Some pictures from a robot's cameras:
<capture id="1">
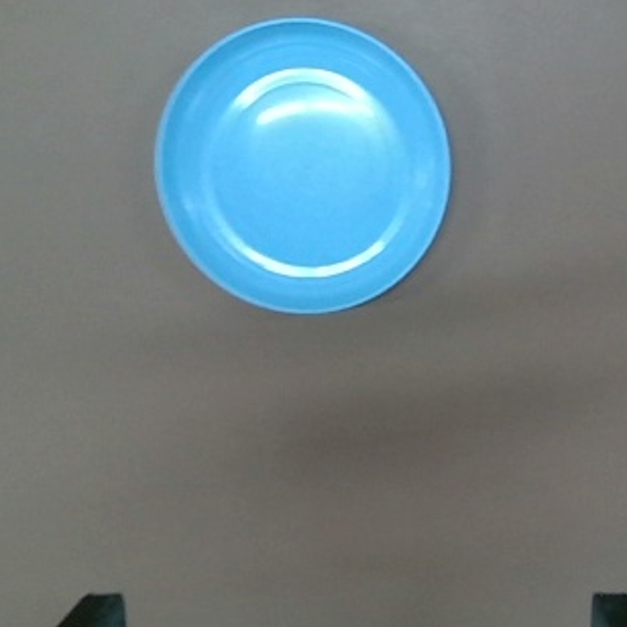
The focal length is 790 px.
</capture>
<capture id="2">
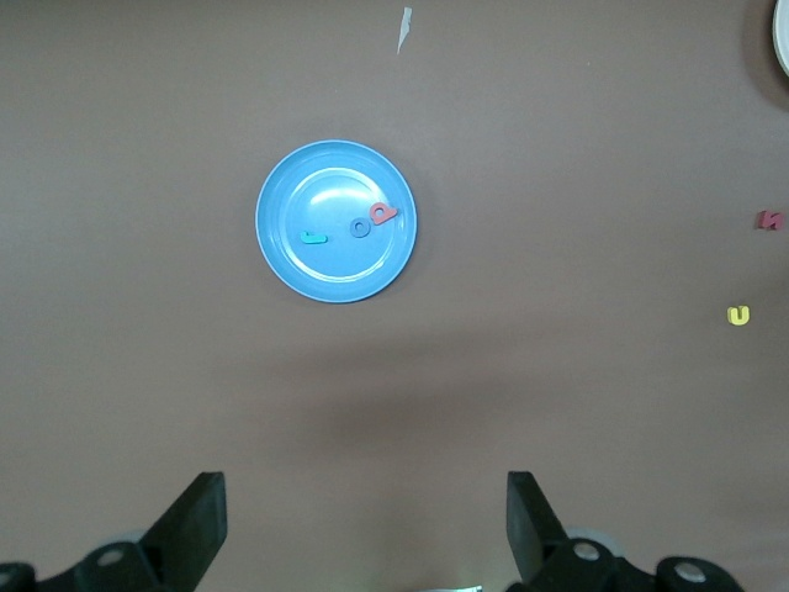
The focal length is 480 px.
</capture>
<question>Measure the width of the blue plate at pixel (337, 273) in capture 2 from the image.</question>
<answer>around 19.7 cm</answer>
